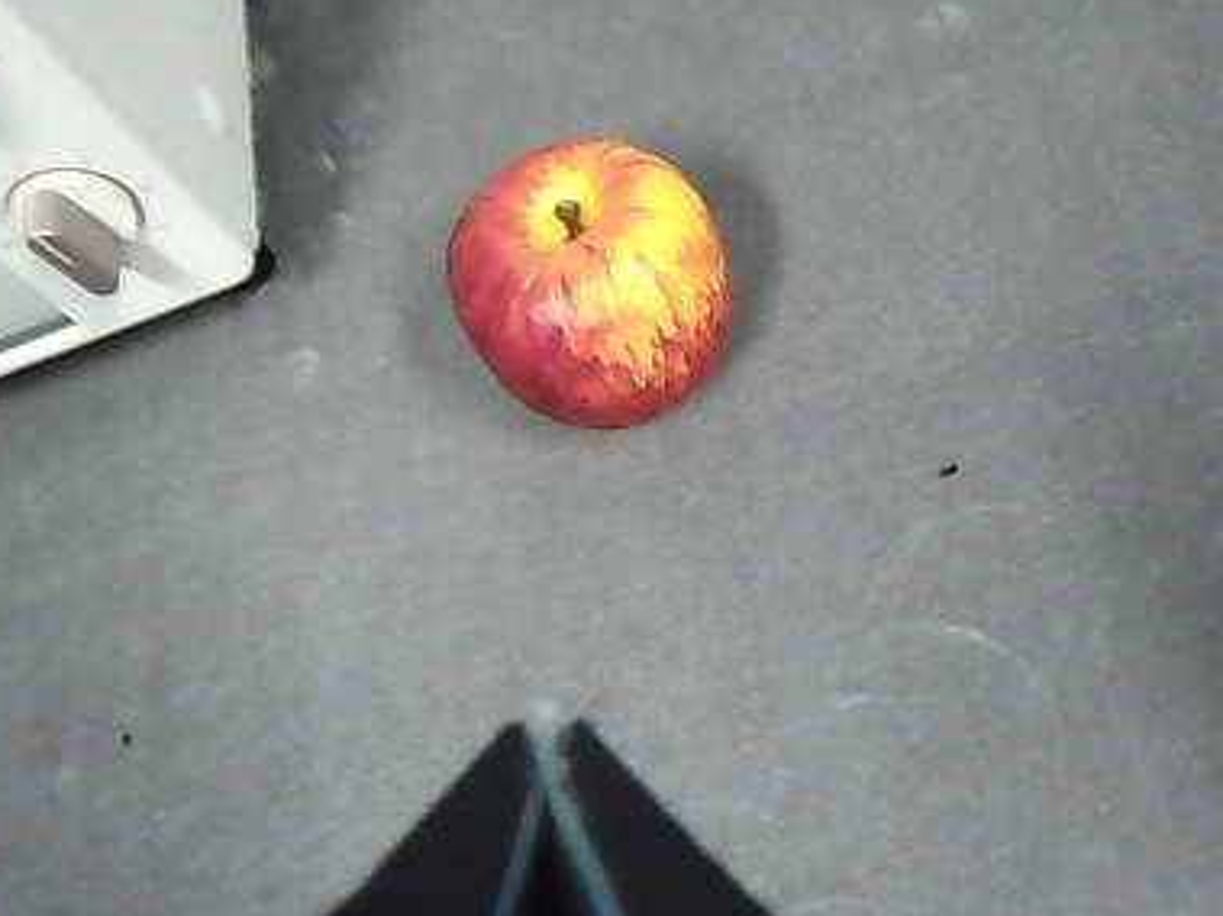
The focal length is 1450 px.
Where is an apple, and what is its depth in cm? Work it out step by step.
Pixel: (585, 256)
Opposite edges: (514, 161), (673, 400)
Size in pixels = √((673 - 514)² + (400 - 161)²) = 287 px
Physical size ≈ 7.7 cm
Depth = focal length × physical size / size in pixels = 1450 × 7.7 / 287 = 38.9 cm
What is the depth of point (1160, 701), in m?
0.33
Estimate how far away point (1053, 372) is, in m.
0.38
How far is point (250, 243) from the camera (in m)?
0.46
